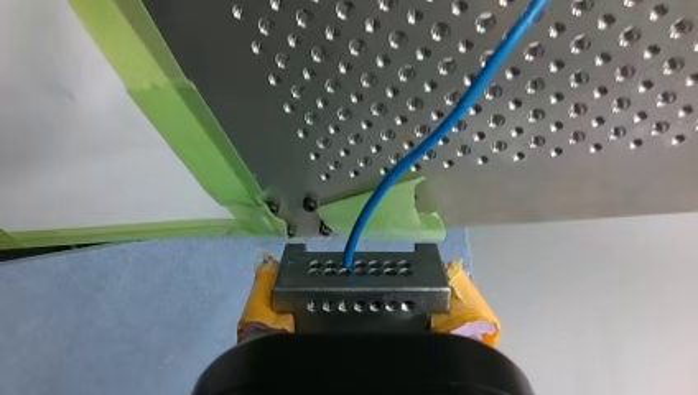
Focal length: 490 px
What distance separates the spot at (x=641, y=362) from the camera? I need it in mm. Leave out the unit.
661
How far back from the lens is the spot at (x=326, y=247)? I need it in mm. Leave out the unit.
409
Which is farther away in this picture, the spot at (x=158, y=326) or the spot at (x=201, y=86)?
spot at (x=158, y=326)
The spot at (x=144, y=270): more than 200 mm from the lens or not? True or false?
True
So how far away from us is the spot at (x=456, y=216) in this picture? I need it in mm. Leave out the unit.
348
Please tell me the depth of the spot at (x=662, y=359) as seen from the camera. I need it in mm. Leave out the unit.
656
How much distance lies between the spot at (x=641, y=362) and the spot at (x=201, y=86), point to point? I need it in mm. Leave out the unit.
662
